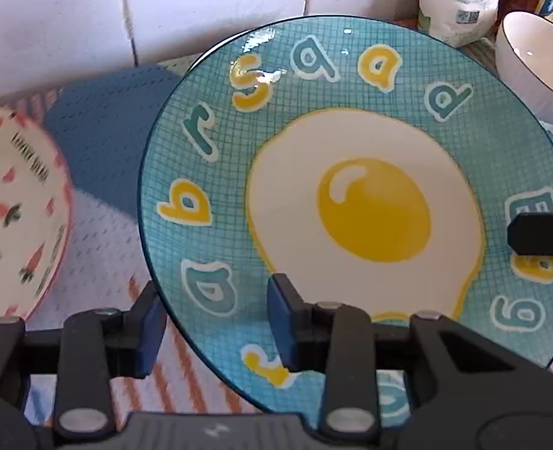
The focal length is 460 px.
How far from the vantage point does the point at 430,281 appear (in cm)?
18.2

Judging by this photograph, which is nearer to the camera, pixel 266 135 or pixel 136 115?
pixel 266 135

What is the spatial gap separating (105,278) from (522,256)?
233mm

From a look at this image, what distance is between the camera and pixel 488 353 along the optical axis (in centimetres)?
8.2

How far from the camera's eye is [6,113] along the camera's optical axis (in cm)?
27.8

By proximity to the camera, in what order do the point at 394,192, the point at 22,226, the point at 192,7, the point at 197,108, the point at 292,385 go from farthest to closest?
the point at 192,7
the point at 22,226
the point at 394,192
the point at 197,108
the point at 292,385

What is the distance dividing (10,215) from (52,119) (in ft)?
0.282

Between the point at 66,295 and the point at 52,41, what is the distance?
0.189m

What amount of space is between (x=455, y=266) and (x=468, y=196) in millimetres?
36

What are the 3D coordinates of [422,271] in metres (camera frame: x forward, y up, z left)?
(0.184, -0.020, -0.062)

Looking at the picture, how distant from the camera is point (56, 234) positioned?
10.02 inches

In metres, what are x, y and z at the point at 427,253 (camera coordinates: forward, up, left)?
(0.188, -0.013, -0.065)

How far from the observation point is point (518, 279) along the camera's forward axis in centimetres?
17.9

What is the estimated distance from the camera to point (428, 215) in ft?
0.639

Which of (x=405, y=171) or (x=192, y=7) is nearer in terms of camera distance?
(x=405, y=171)

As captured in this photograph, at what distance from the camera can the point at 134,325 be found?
0.103m

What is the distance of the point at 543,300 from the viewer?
16.8cm

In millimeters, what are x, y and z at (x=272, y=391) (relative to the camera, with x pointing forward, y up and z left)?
(138, -53, 0)

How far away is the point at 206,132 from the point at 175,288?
65mm

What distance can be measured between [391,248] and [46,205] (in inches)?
8.48

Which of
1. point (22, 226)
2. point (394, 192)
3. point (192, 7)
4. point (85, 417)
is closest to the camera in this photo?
point (85, 417)

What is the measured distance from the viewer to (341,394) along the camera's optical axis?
70 mm

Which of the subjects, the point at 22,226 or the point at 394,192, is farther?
the point at 22,226
